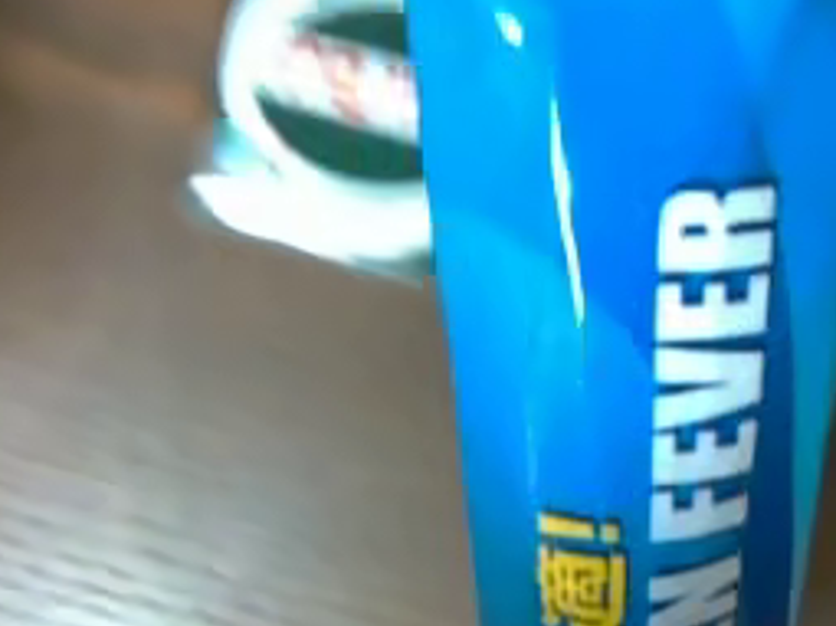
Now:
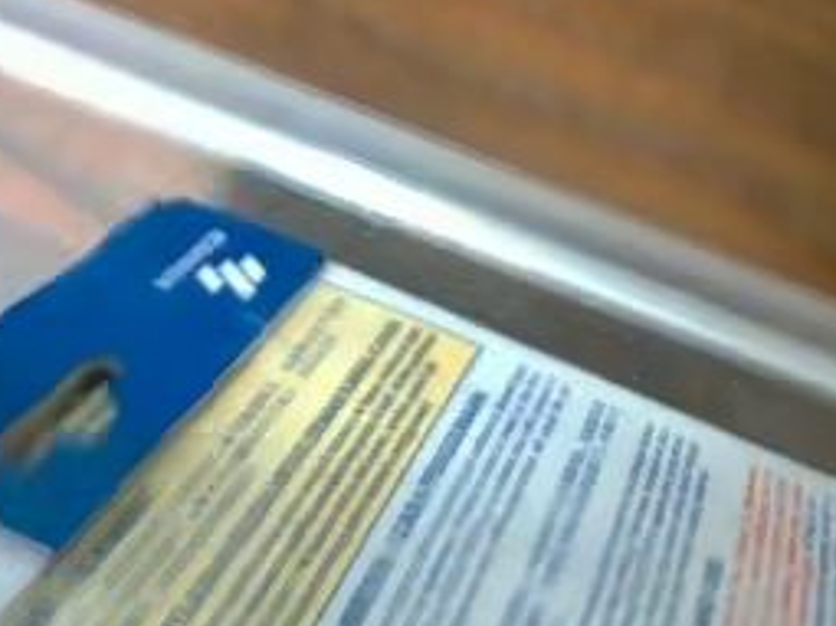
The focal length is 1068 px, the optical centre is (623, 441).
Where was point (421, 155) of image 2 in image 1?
out of view
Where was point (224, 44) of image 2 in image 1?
out of view
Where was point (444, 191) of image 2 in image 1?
out of view
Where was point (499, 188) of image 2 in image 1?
out of view
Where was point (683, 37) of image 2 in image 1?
out of view
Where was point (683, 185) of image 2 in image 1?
out of view
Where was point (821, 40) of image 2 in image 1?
out of view
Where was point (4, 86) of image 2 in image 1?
out of view
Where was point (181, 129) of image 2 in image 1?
out of view
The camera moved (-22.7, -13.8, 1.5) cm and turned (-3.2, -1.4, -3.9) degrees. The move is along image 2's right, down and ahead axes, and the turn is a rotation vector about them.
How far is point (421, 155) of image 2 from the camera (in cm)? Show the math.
Same point in image 1: out of view, so can't triangulate
Depth ~ 18.5 cm
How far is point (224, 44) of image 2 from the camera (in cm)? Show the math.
Same point in image 1: out of view, so can't triangulate
Depth ~ 18.3 cm
